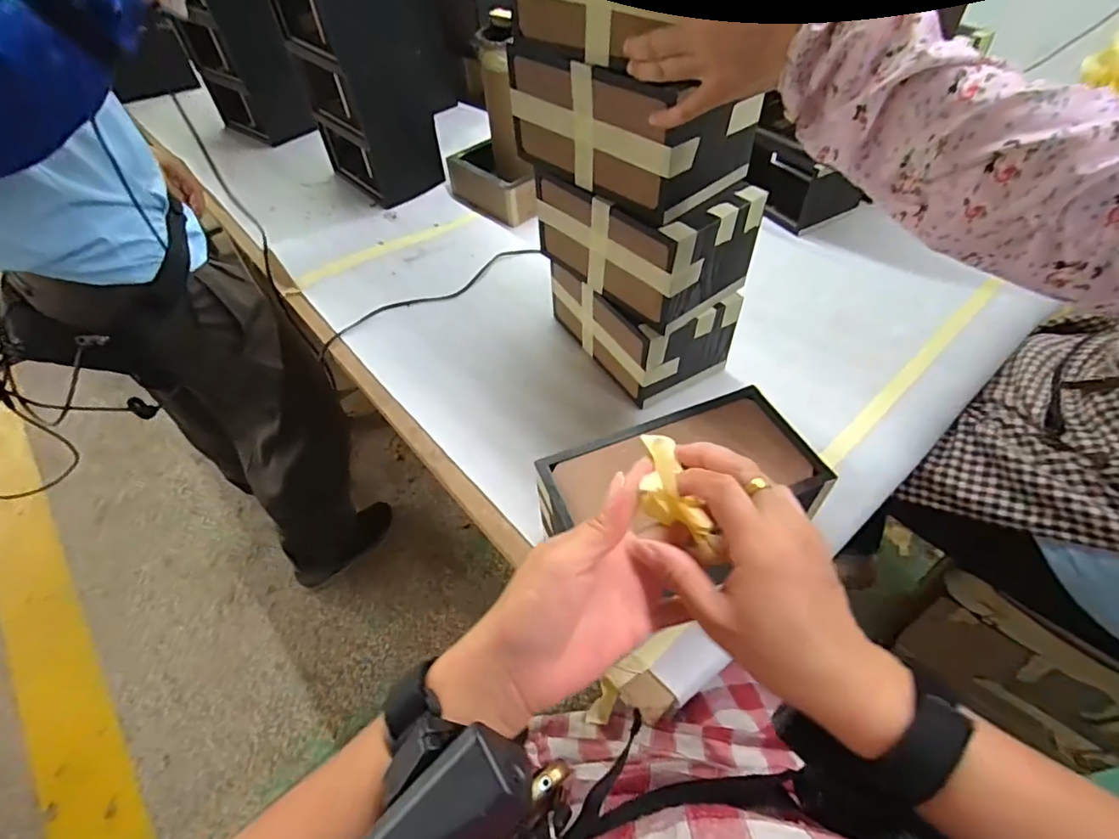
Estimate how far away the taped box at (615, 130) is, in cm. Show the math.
Opposite edges: (511, 99), (750, 160)
Real span: about 24.3 cm
Span in pixels = sqrt((750 - 511)^2 + (160 - 99)^2) = 247 px
Focal length: about 530 px
Distance from the camera = focal length * real span / span in pixels = 530 * 24.3 / 247 = 52.1 cm
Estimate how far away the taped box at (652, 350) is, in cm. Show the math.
Opposite edges: (553, 310), (741, 310)
Real span: about 23.8 cm
Span in pixels = 741 - 553 = 188 px
Distance from the camera = focal length * real span / span in pixels = 530 * 23.8 / 188 = 67.1 cm
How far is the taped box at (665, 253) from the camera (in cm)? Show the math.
Opposite edges: (536, 213), (760, 222)
Real span: about 24.9 cm
Span in pixels = sqrt((760 - 536)^2 + (222 - 213)^2) = 224 px
Distance from the camera = focal length * real span / span in pixels = 530 * 24.9 / 224 = 58.9 cm
